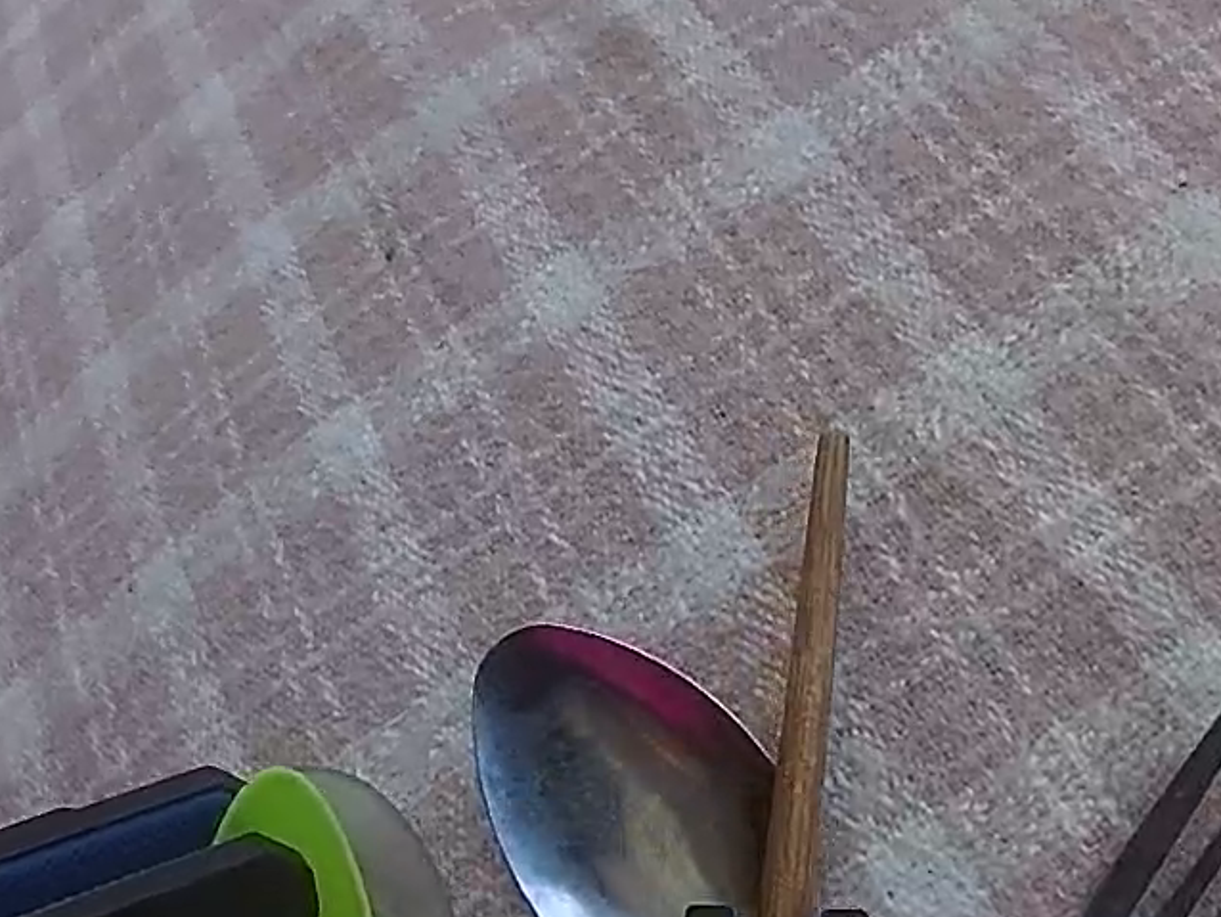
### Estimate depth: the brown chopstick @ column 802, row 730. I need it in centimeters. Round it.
Approx. 14 cm

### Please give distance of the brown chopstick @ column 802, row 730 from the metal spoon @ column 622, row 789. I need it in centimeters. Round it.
Approx. 2 cm

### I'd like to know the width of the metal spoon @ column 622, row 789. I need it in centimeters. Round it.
Approx. 4 cm

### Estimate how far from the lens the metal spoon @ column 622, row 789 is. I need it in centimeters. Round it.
Approx. 13 cm

